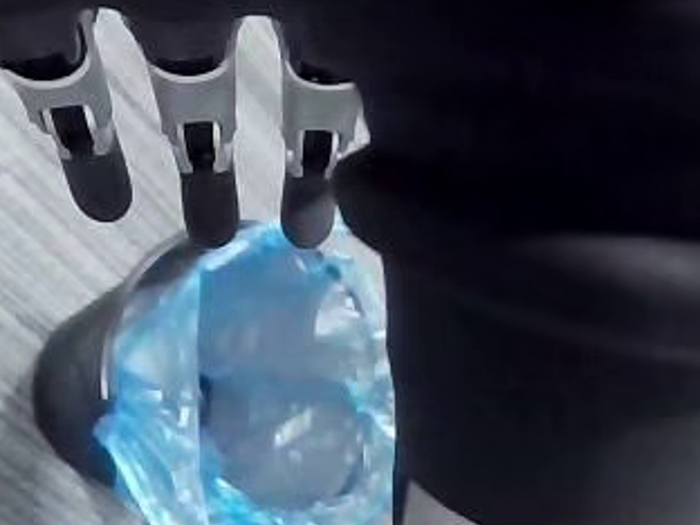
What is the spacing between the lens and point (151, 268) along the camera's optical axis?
41.5 centimetres

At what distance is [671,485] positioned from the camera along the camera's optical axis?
6.7cm

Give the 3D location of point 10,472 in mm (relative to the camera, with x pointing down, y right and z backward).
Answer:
(180, -293, -558)

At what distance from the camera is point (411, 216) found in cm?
6.5

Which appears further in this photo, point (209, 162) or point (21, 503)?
point (21, 503)

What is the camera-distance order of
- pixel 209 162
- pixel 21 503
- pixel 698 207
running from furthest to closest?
pixel 21 503
pixel 209 162
pixel 698 207

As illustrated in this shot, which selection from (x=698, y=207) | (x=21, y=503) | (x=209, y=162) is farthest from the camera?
(x=21, y=503)

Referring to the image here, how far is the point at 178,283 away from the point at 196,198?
23.0 cm

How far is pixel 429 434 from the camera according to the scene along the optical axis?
0.075 metres

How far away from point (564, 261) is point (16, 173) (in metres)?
0.621

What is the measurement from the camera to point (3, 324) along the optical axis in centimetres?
56.9

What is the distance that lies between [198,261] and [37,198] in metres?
0.269

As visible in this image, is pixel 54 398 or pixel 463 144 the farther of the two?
pixel 54 398

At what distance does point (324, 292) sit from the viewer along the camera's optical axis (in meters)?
0.486

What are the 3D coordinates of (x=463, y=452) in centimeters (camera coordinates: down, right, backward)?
(2.1, 1.2, -7.2)

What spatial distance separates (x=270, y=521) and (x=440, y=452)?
37.4 centimetres

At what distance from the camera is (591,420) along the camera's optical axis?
2.51 inches

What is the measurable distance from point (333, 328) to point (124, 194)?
32.4cm

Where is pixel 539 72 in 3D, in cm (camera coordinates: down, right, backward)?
(-1.4, 1.4, -5.4)

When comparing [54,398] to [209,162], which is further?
[54,398]

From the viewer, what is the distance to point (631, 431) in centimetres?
6.4

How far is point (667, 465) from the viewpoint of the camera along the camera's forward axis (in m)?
0.065
